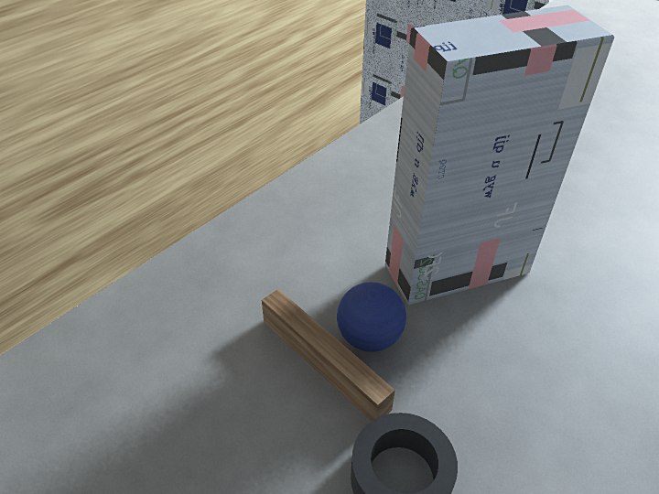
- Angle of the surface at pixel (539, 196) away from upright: 0 deg
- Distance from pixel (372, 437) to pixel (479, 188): 5.6 inches
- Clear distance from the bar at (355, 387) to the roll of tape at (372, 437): 0.2 inches
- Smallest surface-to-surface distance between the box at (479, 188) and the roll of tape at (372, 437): 3.4 inches
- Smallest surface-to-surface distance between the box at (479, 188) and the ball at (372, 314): 0.6 inches
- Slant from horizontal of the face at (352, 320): 57 deg
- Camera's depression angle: 45 deg
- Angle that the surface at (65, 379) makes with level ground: 0 deg
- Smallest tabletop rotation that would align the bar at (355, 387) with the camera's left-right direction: 47 deg
